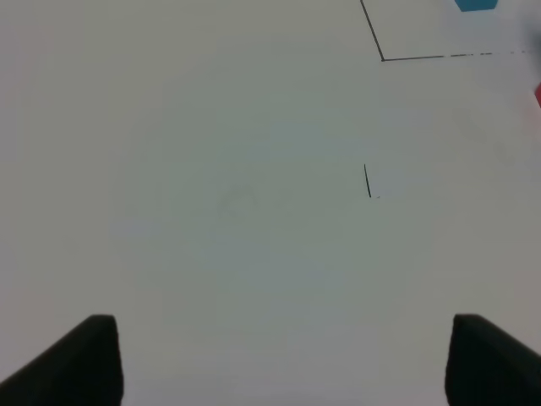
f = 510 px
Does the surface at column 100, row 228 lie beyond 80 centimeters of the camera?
No.
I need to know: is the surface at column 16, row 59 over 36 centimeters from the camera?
Yes.
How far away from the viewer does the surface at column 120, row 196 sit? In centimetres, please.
That's 42.2 centimeters.
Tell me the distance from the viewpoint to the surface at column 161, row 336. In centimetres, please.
The depth is 35.1 centimeters.
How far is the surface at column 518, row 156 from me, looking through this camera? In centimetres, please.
The depth is 46.4 centimeters.
